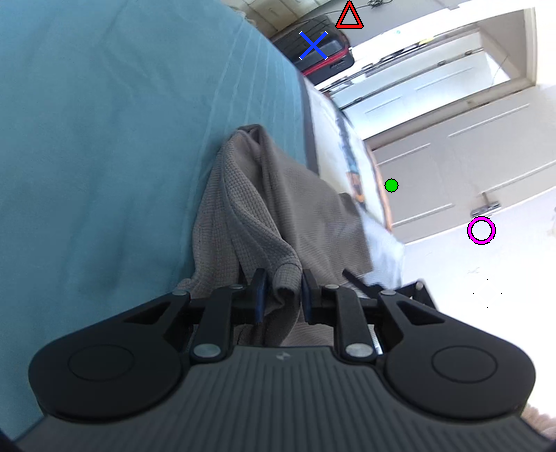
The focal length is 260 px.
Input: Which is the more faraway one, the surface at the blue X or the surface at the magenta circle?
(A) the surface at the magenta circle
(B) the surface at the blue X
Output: A
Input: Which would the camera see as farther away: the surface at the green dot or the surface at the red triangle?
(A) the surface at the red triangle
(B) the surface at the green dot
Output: B
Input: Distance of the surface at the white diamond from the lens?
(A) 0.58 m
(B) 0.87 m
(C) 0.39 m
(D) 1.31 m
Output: D
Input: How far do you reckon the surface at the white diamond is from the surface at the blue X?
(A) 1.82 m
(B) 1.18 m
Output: A
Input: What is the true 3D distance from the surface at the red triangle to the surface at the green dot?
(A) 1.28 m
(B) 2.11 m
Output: A
